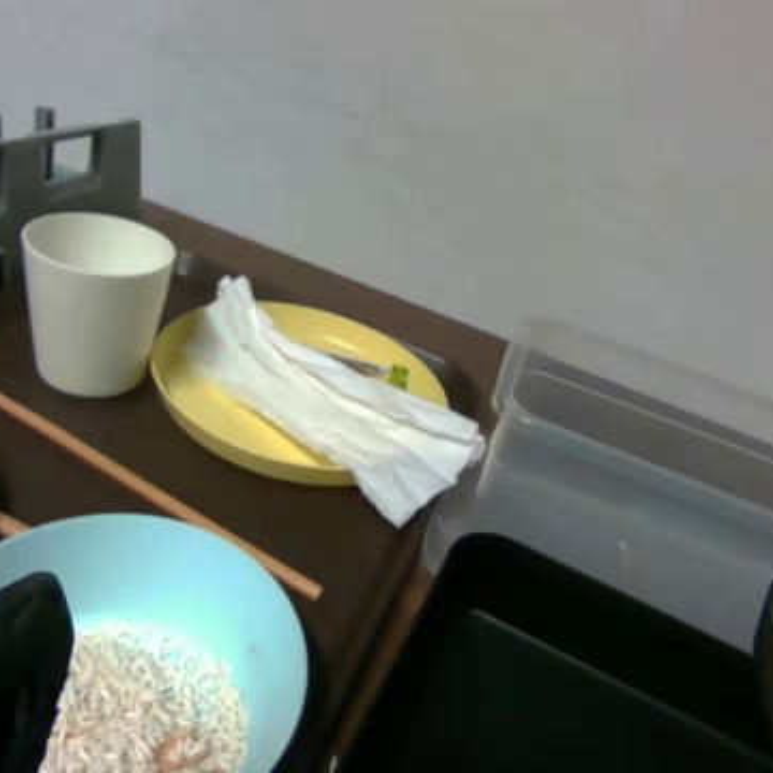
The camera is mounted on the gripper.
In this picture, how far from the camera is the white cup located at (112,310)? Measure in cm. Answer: The white cup located at (112,310) sits about 35.4 centimeters away.
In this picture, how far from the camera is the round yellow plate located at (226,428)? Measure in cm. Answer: The round yellow plate located at (226,428) sits about 39.8 centimeters away.
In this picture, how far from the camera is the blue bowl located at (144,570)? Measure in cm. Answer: The blue bowl located at (144,570) sits about 26.7 centimeters away.
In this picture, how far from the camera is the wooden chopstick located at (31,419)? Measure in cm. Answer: The wooden chopstick located at (31,419) sits about 35.8 centimeters away.
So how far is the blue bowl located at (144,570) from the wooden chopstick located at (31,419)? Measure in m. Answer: Approximately 0.141 meters.
